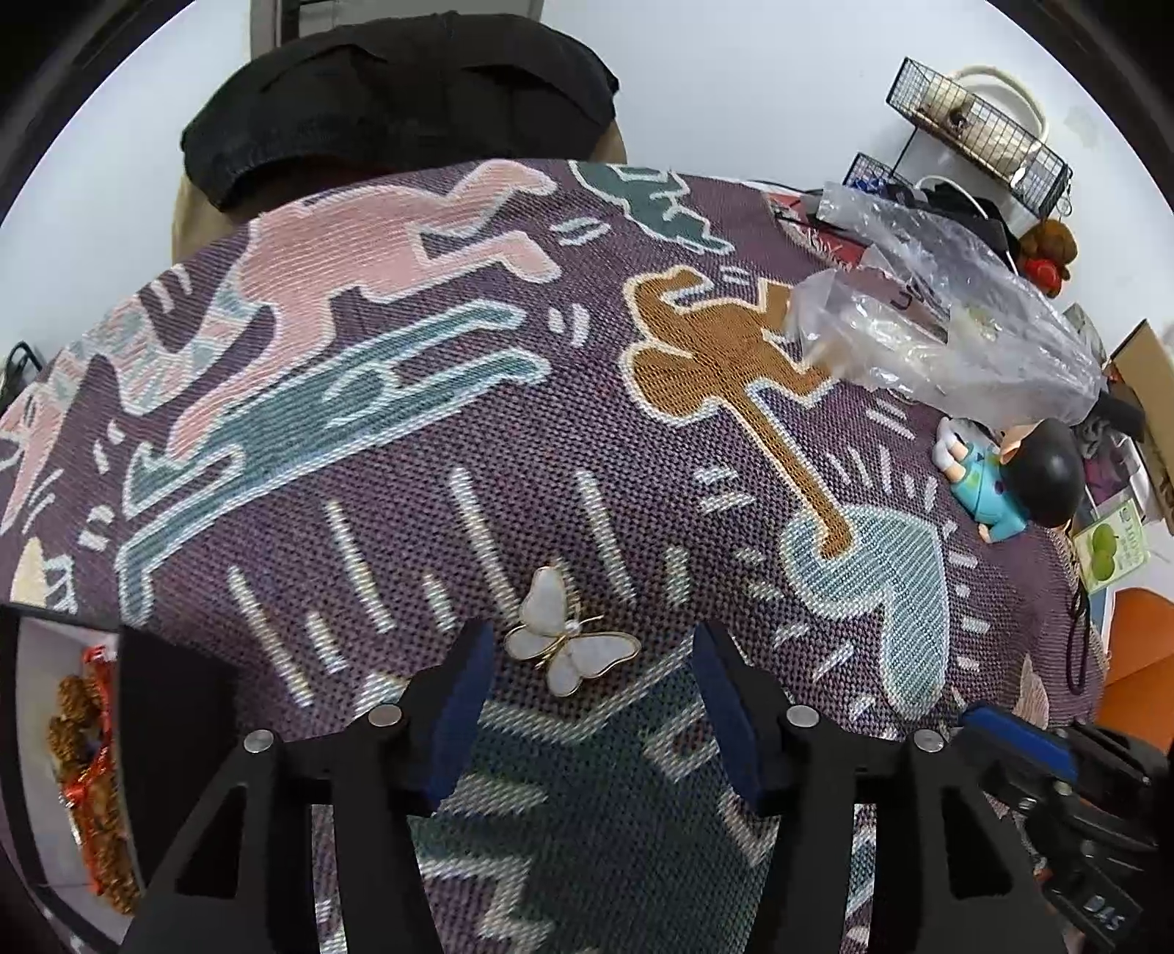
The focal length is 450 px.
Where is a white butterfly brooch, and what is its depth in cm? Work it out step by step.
Location: (552, 637)
Edge pixels: (522, 602), (603, 674)
Size in the image = sqrt((603 - 522)**2 + (674 - 602)**2) = 108 px
True size ~ 3.4 cm
Distance from the camera = focal length * true size / size in the image = 450 * 3.4 / 108 = 14.2 cm
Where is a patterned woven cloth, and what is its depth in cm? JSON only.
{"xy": [328, 445], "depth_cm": 15.9}
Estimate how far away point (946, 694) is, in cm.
15.2
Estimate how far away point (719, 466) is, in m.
0.187
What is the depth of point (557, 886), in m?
0.103
